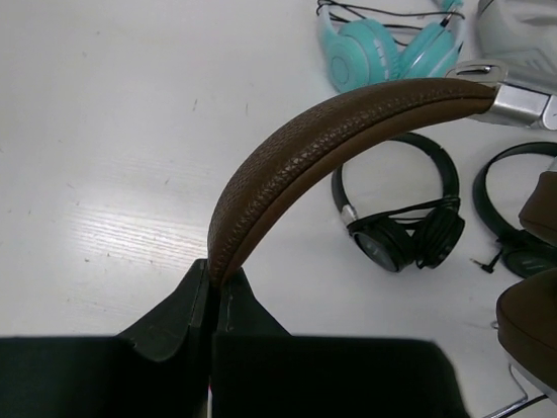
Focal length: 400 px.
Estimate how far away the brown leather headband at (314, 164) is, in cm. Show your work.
Physical span ≈ 8.2 cm
Endpoints: (208, 234), (446, 78)
Span in the image = √((446 - 208)² + (234 - 78)²) = 285 px
Distance = focal length × physical span / span in the image = 400 × 8.2 / 285 = 11.5 cm
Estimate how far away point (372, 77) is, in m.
0.44
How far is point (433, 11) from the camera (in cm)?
51.0
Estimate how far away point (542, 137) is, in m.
0.50
